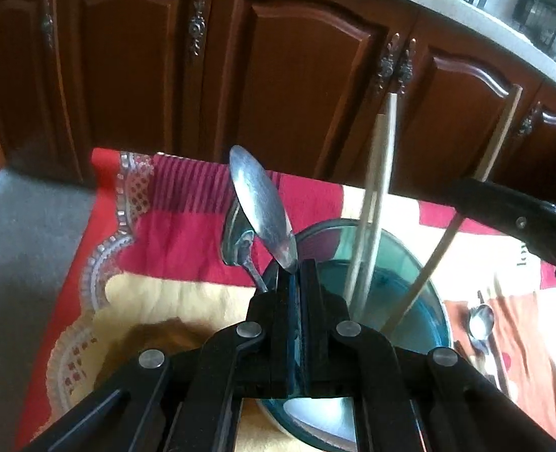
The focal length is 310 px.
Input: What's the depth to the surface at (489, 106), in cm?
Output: Its depth is about 59.6 centimetres.
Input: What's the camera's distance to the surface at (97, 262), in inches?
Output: It's roughly 11.0 inches from the lens.
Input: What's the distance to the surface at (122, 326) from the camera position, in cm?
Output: Depth: 24.5 centimetres.
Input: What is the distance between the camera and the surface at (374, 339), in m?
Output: Maybe 0.078 metres.
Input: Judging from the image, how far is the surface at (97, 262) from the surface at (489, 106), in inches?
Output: Around 32.9 inches, point to point.
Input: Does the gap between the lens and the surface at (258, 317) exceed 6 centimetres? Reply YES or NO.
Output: YES
